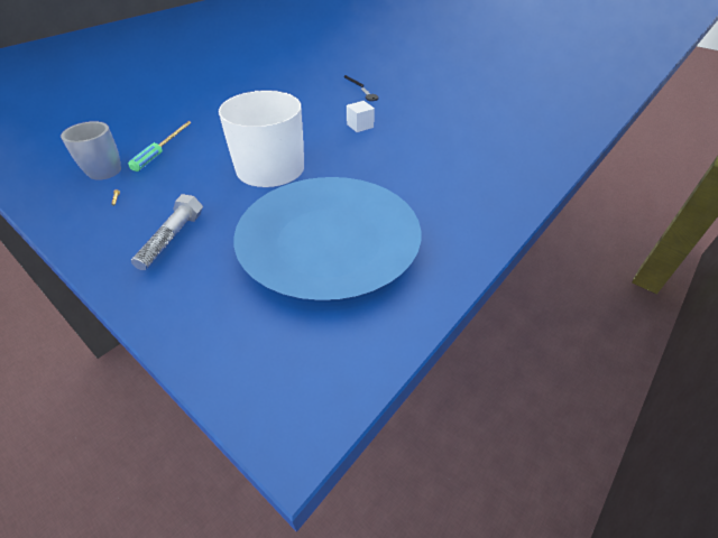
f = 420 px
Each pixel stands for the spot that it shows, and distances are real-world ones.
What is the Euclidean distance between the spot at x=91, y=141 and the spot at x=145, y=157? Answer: ~6.2 cm
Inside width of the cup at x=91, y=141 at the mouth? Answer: ~4.4 cm
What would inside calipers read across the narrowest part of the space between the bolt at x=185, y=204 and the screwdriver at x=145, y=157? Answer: ~10.9 cm
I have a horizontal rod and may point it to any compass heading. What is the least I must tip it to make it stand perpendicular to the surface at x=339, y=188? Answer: ~69°
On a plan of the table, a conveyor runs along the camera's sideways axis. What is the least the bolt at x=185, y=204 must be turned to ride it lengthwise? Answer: ~76°
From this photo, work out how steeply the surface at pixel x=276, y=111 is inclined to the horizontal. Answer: ~88°
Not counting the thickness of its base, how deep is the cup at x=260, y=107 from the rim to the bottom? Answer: ~7.0 cm
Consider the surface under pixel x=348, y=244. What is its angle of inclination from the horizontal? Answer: ~0°
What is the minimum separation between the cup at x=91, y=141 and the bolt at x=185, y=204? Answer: ~12.3 cm
